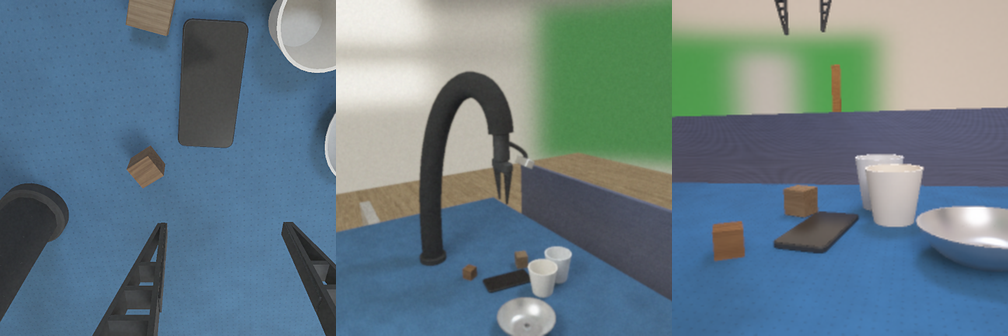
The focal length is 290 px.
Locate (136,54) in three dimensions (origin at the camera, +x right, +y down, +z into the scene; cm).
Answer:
(-3.4, -12.4, 32.4)

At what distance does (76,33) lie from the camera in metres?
0.318

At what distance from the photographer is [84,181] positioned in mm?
401

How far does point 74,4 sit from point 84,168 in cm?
18.9

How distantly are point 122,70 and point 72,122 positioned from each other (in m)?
0.090

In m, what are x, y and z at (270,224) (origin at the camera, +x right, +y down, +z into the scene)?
(0.149, 0.083, 0.419)

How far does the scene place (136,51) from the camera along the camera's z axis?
1.059ft

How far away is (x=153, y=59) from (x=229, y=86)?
8.9cm

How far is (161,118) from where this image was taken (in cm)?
35.6

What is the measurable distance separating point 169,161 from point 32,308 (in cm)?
37.5

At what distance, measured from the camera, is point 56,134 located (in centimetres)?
37.2

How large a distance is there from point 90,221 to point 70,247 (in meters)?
0.061

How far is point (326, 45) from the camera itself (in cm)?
27.7

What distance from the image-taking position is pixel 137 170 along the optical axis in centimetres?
35.4

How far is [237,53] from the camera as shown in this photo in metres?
0.310

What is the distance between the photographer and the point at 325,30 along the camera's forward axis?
288 millimetres

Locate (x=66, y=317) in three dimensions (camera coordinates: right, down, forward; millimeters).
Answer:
(-180, 264, 531)

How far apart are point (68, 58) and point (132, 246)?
10.76 inches
